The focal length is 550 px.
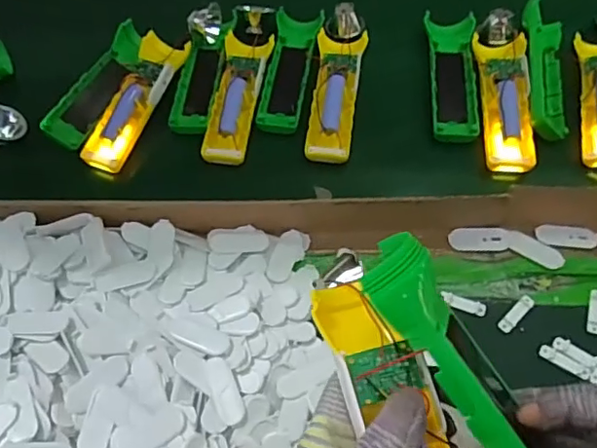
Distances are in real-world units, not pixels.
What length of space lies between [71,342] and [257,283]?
5.77 inches

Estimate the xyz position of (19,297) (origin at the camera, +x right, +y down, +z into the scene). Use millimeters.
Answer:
(-215, 57, 416)

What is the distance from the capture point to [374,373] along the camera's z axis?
0.280m

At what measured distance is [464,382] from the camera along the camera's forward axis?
261 mm

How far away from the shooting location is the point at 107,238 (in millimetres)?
449

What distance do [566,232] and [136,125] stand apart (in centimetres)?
41.2

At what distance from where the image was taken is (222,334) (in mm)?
414

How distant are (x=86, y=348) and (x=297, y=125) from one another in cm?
29.3

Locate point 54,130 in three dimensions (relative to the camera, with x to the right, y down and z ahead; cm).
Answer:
(-24.8, -9.4, 54.7)

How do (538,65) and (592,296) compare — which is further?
(538,65)

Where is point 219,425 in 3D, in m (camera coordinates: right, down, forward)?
(-0.055, 0.140, 0.382)

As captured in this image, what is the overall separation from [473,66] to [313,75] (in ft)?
0.544

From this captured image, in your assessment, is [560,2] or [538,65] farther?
[560,2]

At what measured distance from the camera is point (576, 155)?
545 mm

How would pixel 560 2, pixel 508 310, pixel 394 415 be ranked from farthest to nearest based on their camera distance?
pixel 560 2 > pixel 508 310 > pixel 394 415

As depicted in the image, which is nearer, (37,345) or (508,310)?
(37,345)

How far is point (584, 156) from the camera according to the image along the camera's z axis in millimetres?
539

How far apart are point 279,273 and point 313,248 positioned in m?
0.041

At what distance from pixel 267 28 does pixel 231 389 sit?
41.4 centimetres

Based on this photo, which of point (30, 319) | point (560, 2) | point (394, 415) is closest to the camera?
point (394, 415)

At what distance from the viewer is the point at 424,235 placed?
48.0cm

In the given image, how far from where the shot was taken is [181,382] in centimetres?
39.3

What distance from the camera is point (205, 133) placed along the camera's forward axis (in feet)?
1.786
